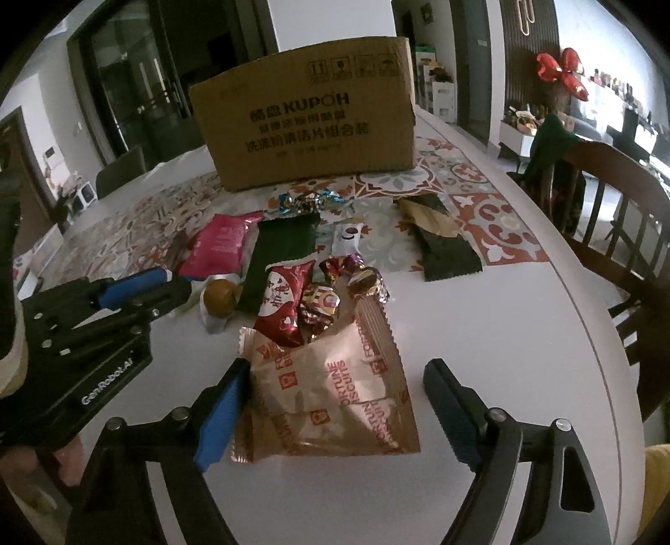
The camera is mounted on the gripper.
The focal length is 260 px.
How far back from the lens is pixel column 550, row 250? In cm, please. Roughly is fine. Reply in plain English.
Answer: Seen from the camera, pixel column 550, row 250 lies at a depth of 16 cm.
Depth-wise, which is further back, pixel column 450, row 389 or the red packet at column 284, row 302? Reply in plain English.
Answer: Comparing the red packet at column 284, row 302 and pixel column 450, row 389, the more distant object is the red packet at column 284, row 302.
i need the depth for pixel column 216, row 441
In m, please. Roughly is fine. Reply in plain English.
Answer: From the viewpoint of this photo, pixel column 216, row 441 is 0.07 m away.
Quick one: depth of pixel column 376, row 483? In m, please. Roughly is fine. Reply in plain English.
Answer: Seen from the camera, pixel column 376, row 483 lies at a depth of 0.09 m.
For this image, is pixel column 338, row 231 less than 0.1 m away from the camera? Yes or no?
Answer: No
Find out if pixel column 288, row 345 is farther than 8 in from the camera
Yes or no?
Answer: No
